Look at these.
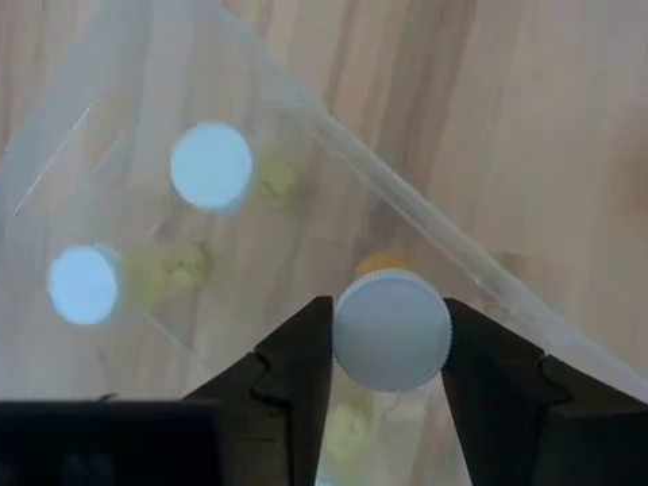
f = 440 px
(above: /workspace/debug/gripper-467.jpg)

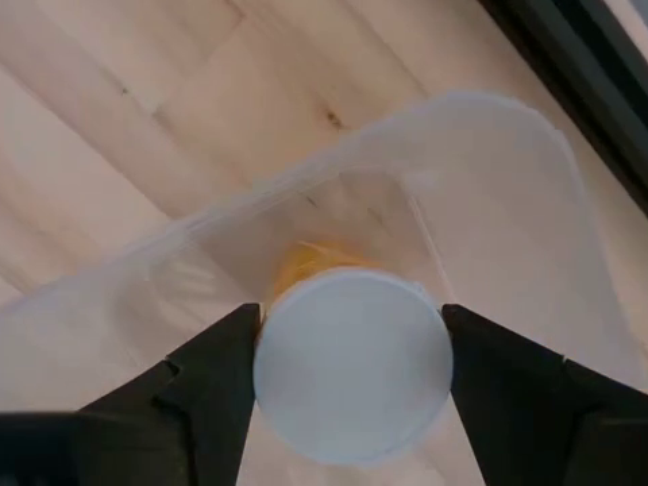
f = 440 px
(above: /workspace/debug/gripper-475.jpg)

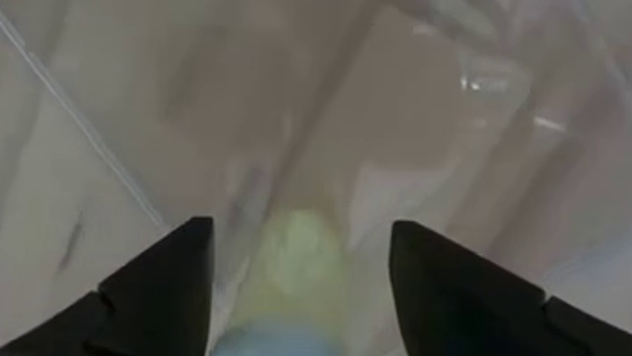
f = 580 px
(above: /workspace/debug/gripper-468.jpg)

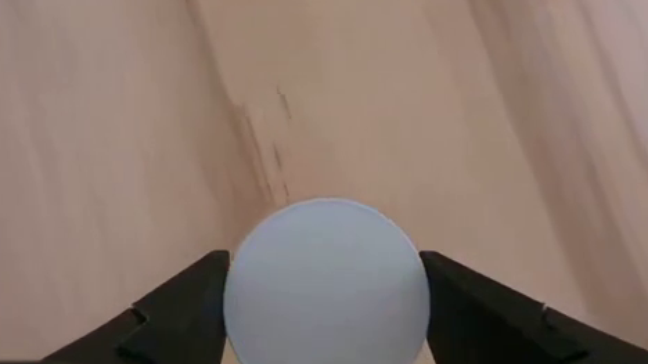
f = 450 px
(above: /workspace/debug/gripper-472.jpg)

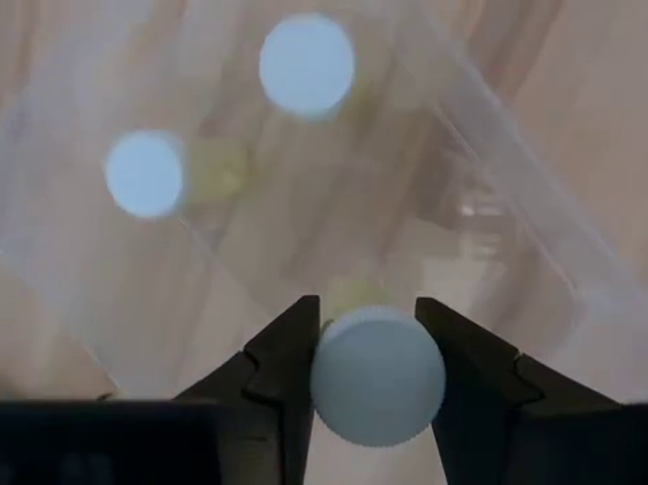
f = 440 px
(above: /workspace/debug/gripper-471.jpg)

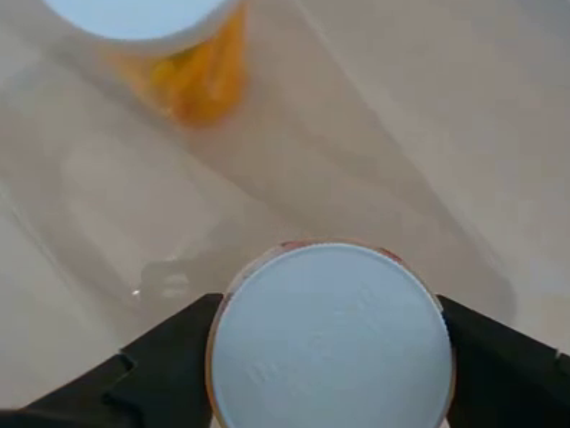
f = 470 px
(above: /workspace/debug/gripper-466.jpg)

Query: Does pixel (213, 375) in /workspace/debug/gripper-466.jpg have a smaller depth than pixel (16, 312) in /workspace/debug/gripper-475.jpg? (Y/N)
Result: Y
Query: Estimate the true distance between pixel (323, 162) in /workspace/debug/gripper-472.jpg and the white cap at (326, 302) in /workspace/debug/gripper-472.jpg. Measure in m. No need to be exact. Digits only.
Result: 0.10
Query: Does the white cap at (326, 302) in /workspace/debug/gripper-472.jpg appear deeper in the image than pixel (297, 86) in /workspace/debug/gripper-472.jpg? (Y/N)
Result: N
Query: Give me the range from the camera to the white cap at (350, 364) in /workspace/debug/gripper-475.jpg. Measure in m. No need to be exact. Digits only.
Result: 0.09
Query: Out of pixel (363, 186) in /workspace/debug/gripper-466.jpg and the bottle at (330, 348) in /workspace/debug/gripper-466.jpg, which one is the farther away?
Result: pixel (363, 186) in /workspace/debug/gripper-466.jpg
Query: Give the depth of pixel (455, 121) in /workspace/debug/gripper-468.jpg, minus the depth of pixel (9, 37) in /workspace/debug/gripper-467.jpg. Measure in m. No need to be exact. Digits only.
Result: -0.07
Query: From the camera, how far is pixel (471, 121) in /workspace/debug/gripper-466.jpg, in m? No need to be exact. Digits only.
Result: 0.17
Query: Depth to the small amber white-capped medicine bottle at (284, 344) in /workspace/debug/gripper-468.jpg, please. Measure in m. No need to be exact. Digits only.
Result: 0.10
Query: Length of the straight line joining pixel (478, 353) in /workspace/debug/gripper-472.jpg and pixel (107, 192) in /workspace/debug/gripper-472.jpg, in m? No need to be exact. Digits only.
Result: 0.15
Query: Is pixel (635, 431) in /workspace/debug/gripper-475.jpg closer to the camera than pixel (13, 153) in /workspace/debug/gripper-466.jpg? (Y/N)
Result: Y
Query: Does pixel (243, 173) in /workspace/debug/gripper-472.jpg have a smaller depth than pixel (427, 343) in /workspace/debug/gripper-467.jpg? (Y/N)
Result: N
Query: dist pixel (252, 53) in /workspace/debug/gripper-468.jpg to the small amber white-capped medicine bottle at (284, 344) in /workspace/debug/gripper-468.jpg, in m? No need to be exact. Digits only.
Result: 0.08
